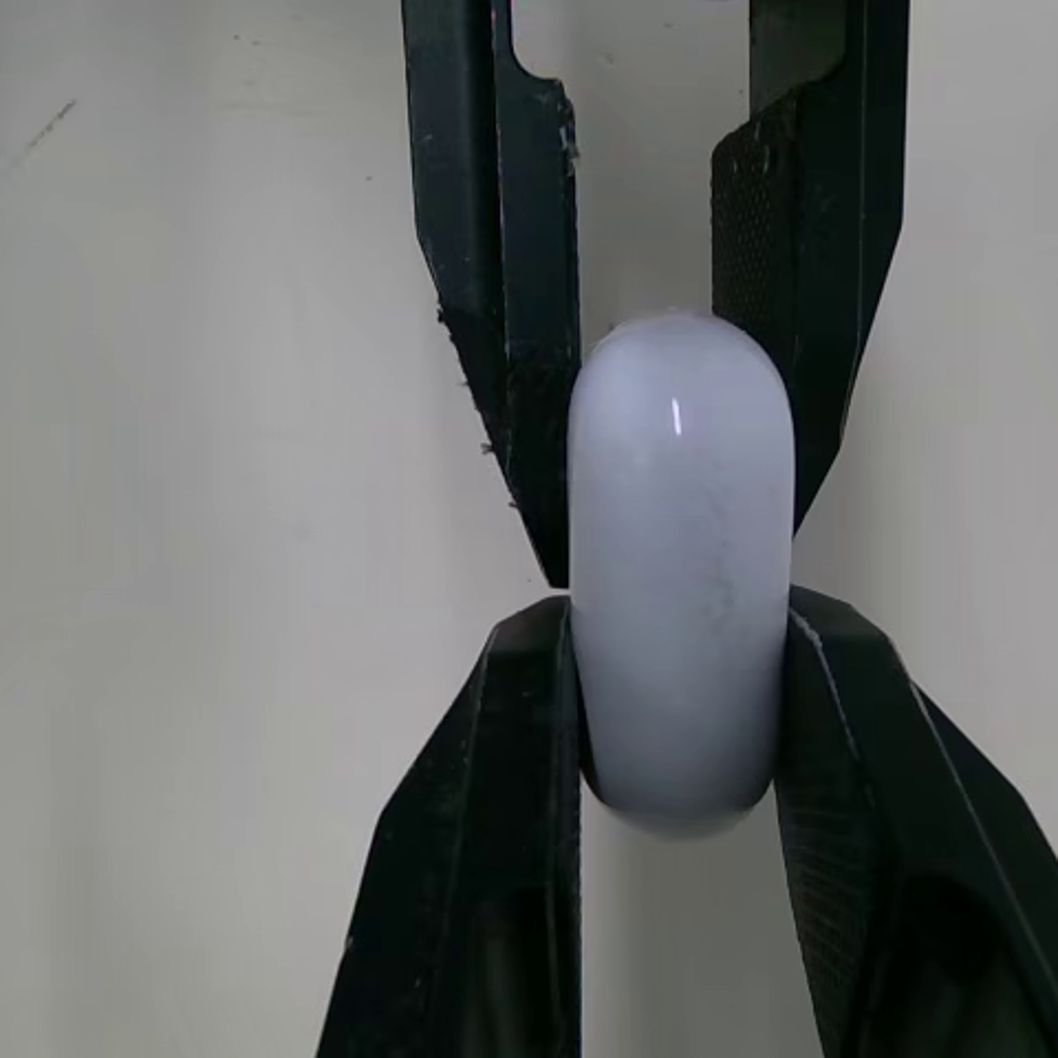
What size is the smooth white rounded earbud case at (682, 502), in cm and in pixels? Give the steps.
True size ~ 4.7 cm
Edges: (682, 316), (682, 827)
Apparent size = 827 - 316 = 511 px
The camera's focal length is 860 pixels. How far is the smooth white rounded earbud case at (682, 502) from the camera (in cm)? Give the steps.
Depth = focal length * true size / apparent size = 860 * 4.7 / 511 = 7.9 cm
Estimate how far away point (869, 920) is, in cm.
6.2
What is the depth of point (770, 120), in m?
0.088
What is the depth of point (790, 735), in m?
0.080
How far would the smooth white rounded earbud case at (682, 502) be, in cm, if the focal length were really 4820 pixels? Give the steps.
Depth = focal length * true size / apparent size = 4820 * 4.7 / 511 = 44.3 cm
